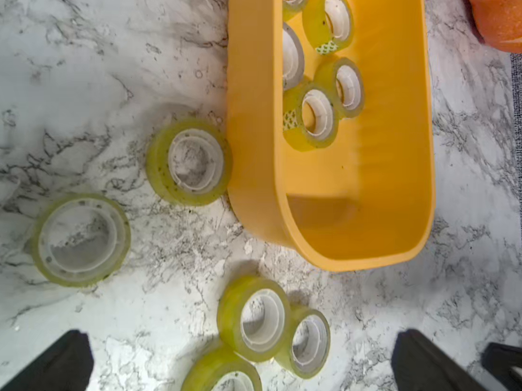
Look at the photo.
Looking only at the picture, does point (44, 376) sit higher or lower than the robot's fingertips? lower
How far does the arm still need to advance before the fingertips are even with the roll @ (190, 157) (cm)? 10.2 centimeters
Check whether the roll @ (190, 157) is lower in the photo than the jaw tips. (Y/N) N
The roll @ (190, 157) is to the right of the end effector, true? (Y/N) N
